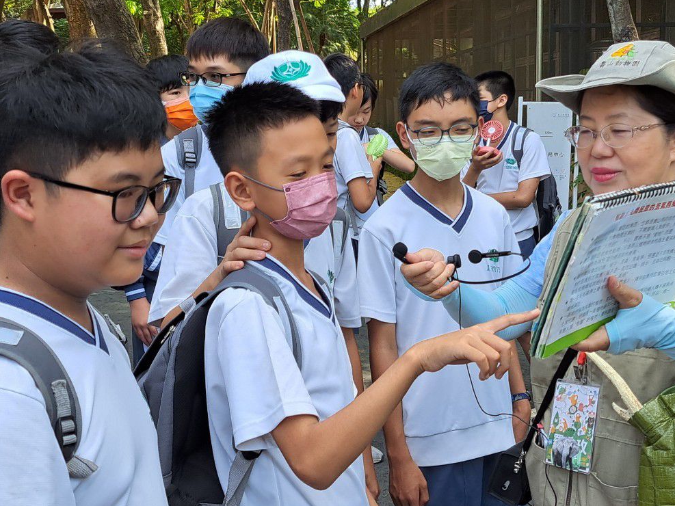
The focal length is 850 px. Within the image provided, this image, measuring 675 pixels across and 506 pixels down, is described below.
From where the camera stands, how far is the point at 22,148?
4.66 ft

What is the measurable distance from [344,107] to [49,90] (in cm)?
441

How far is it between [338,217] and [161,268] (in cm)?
63

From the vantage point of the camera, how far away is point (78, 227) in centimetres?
140

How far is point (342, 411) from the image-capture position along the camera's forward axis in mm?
1712

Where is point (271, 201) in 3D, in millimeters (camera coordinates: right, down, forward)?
(-166, -130, 2137)

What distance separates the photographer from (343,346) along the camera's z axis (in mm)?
2110

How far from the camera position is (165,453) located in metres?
1.86

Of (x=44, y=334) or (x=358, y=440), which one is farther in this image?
(x=358, y=440)

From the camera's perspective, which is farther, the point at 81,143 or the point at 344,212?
the point at 344,212

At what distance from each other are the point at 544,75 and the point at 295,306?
11.1 m

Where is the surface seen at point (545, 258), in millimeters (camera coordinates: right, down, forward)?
(538, 13, 2220)

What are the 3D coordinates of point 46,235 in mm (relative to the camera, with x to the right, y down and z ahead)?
(-483, -29, 1392)

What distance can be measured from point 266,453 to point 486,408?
115 cm

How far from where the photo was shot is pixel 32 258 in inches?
55.3

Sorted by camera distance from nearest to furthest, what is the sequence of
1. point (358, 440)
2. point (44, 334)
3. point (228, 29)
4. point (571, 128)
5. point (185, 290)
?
point (44, 334), point (358, 440), point (571, 128), point (185, 290), point (228, 29)

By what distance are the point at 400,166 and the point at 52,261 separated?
4481mm

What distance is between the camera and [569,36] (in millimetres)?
12203

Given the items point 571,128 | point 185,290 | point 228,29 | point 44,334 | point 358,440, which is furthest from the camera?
point 228,29

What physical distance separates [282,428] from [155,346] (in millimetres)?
438

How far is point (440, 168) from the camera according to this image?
3002mm

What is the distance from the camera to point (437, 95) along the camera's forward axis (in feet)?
10.7

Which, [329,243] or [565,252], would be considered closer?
[565,252]
